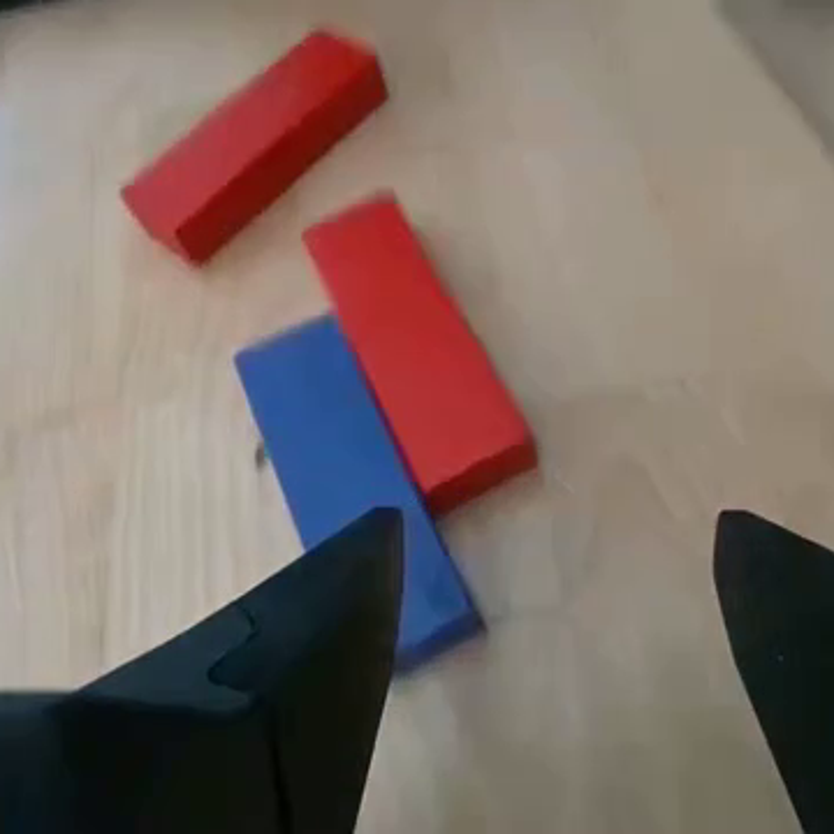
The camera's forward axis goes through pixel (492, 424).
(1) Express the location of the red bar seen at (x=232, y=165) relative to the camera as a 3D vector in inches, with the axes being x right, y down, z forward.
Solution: [-2.6, -2.6, 7.5]
